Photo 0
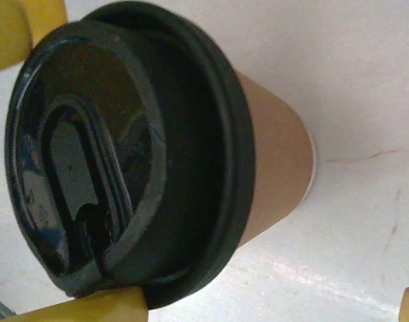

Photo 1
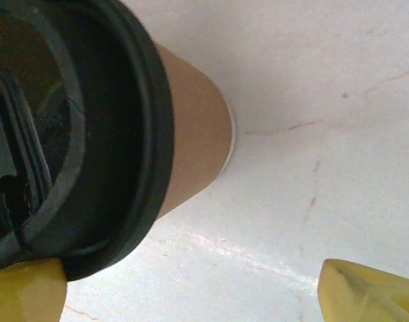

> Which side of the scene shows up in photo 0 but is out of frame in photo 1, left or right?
Left.
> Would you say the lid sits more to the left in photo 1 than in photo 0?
Yes.
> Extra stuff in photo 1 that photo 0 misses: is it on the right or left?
Right.
